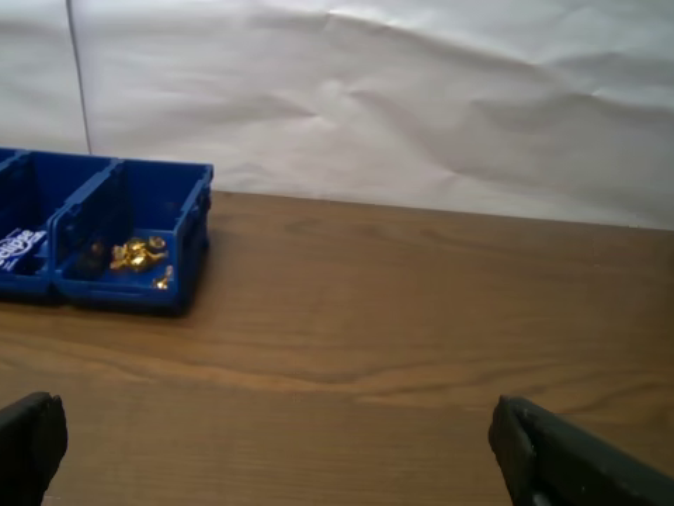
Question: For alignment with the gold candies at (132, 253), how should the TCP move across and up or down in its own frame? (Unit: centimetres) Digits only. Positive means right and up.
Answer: [-15.2, -13.5]

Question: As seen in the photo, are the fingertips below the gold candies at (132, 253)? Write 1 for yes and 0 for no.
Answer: 1

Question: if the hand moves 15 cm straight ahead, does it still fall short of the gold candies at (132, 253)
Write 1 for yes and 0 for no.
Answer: 1

